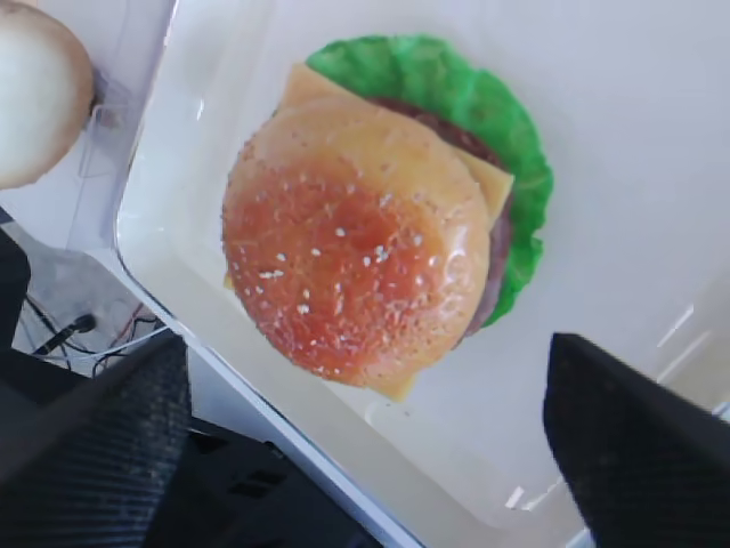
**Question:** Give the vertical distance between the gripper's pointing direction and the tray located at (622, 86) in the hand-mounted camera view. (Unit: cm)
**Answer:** Jog 5.2 centimeters up.

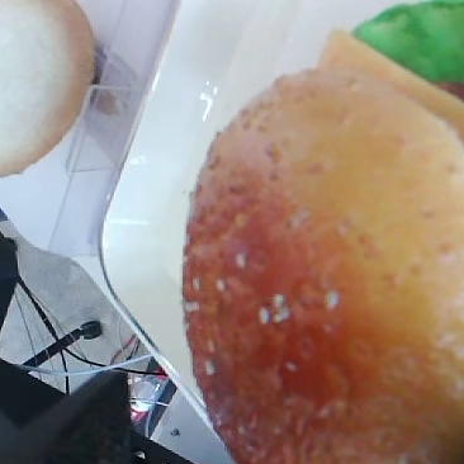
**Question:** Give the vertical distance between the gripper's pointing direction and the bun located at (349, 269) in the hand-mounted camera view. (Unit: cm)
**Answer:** Jog 3.5 centimeters up.

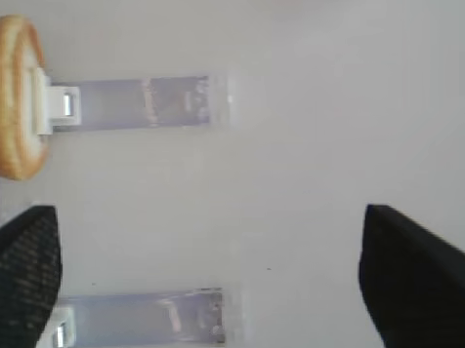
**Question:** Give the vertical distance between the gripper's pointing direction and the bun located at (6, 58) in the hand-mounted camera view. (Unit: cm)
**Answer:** Jog 1.9 centimeters up.

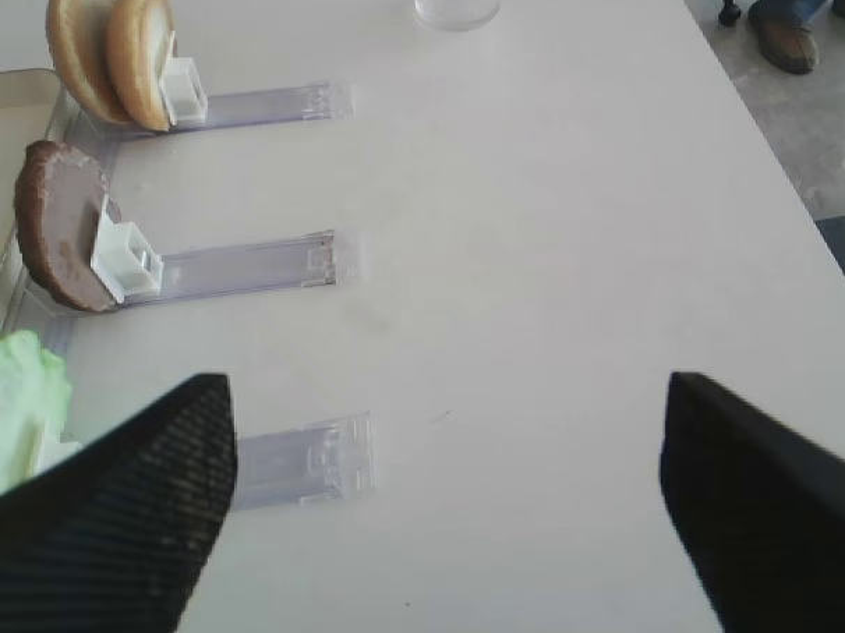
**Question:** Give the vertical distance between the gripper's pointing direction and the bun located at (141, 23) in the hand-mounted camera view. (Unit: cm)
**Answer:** Jog 5.8 centimeters up.

